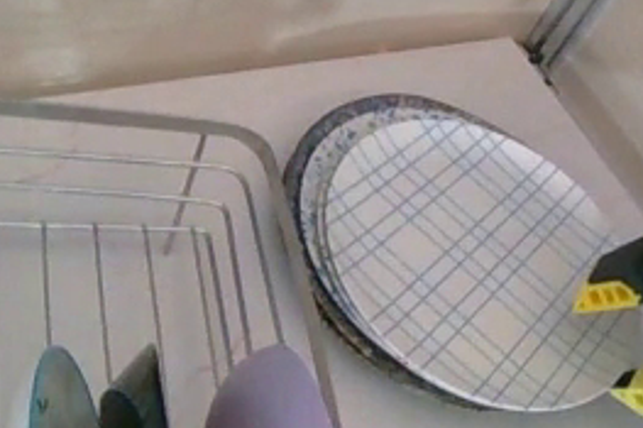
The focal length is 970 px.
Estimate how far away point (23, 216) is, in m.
0.58
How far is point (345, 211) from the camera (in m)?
0.68
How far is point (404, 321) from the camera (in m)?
0.64
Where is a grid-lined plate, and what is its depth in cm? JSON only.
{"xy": [463, 243], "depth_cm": 70.8}
